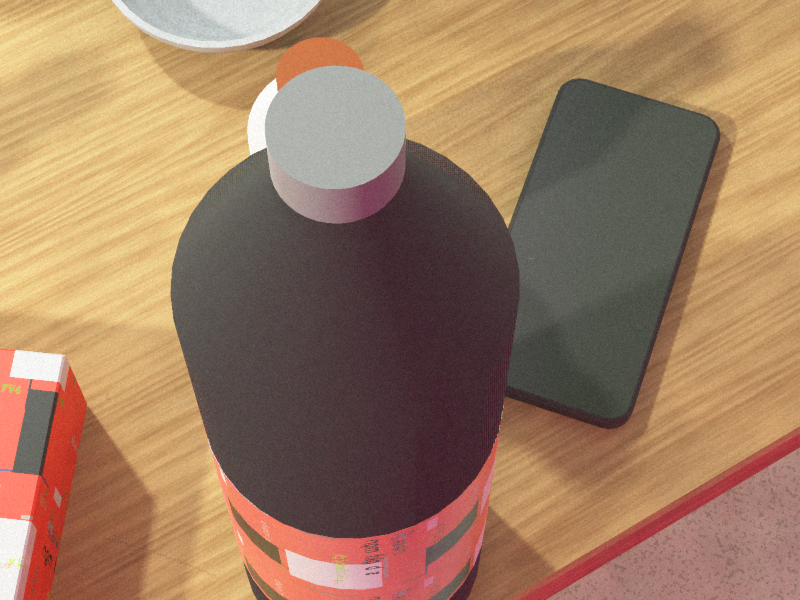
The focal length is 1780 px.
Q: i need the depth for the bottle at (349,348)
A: roughly 41.2 cm
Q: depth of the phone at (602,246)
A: roughly 70.2 cm
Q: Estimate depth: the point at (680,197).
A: roughly 71.1 cm
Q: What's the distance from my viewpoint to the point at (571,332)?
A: roughly 68.7 cm
